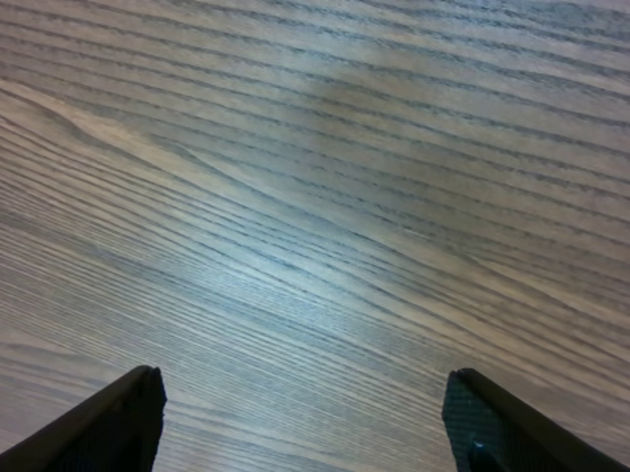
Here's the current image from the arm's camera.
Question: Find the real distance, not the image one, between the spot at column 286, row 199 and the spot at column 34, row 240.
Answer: About 15.0 cm

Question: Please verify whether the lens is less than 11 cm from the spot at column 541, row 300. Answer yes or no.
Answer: No

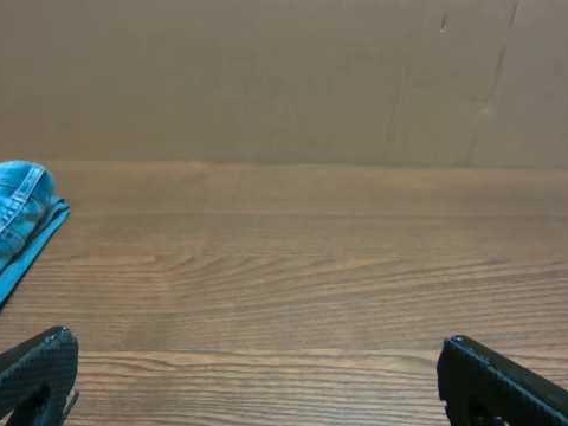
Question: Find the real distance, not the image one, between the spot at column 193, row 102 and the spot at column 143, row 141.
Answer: About 10.1 cm

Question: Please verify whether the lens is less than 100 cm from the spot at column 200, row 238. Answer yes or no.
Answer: Yes

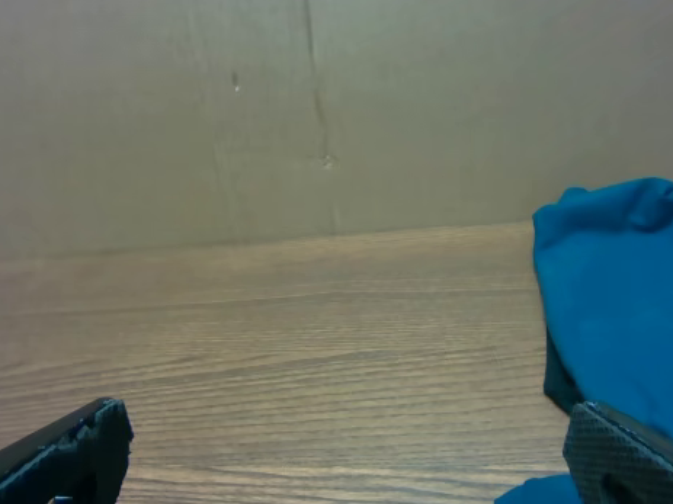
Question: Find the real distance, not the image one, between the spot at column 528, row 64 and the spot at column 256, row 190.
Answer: About 36.9 cm

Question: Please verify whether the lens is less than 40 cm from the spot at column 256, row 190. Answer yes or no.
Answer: No

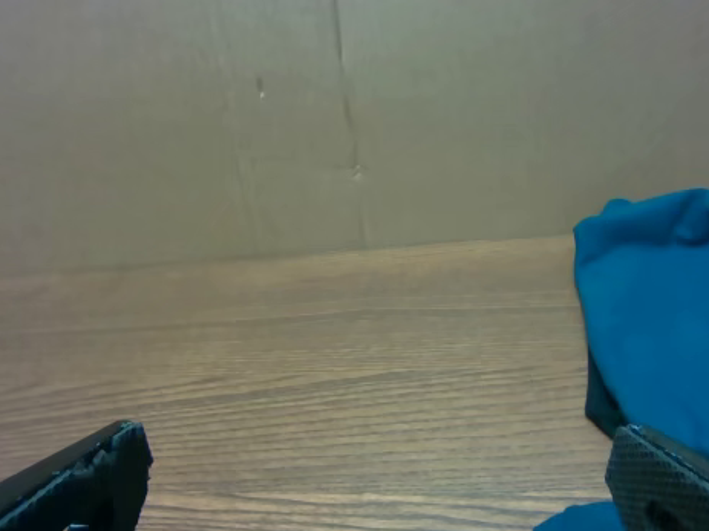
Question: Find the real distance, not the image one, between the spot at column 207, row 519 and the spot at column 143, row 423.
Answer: About 12.5 cm

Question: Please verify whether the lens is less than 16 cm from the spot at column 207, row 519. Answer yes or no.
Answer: No

